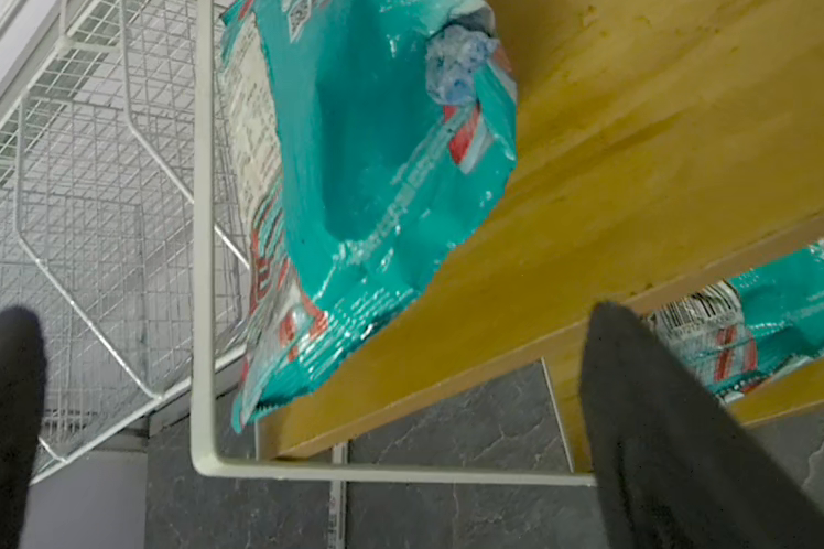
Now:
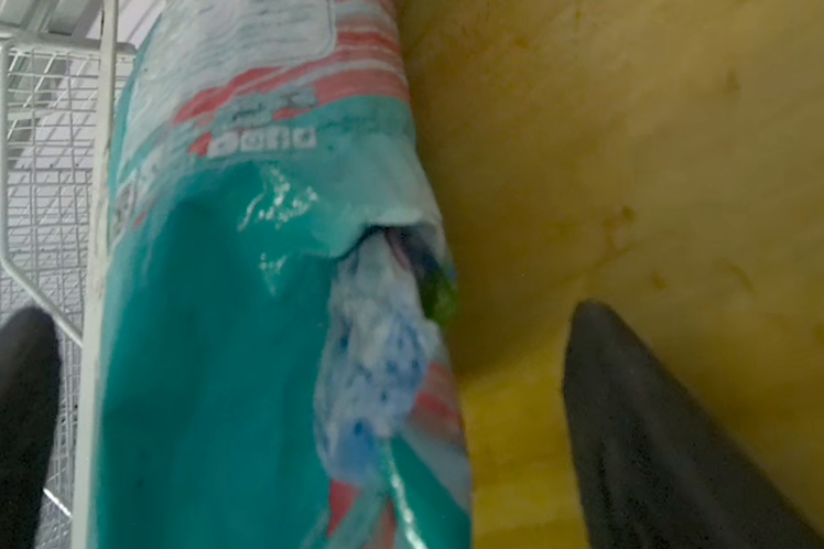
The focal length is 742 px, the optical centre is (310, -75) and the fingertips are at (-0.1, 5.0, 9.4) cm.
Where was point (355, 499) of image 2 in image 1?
[457, 108]
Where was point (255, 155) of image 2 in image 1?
out of view
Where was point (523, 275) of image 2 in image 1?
[536, 51]
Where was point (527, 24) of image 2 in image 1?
out of view
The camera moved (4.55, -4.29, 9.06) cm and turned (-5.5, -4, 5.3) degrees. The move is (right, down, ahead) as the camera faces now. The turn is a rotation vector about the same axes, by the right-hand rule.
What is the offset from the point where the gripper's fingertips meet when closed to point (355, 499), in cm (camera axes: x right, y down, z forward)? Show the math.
Same point in image 1: (457, 108)
Lens distortion: small
Without the rotation = (457, 108) rotated by (5.5, 4, -5.3) degrees = (522, 20)
Parallax in y = 20 - 499 = -479 px
Pixels from centre = 20 - (-75) = 95 px
Depth = (focal length · move down - pixels from centre · move ahead) / parallax = (742 · (-4.29) - 95 · 9.06) / (-479) = (-3183.18 - 860.7) / (-479) = -4043.88 / (-479) = 8.4 cm
Right of the camera ≈ 0.5 cm
Down from the camera ≈ 6.1 cm
From the fingertips = (right, down, depth) - fingertips = (0.5, 6.1, 8.4) - (-0.1, 5.0, 9.4) = (0.6, 1.1, -1.0) cm
Is that point where the fingertips would close? yes
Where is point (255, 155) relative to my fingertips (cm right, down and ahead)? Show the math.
Same point in image 1: out of view, so can't triangulate
Estimated depth ≈ 10.7 cm
Right of the camera ≈ -0.8 cm
Down from the camera ≈ 3.1 cm
From the fingertips = (right, down, depth) - fingertips = (-0.8, 3.1, 10.7) - (-0.1, 5.0, 9.4) = (-0.7, -1.9, 1.3) cm
Is that point where the fingertips would close? no
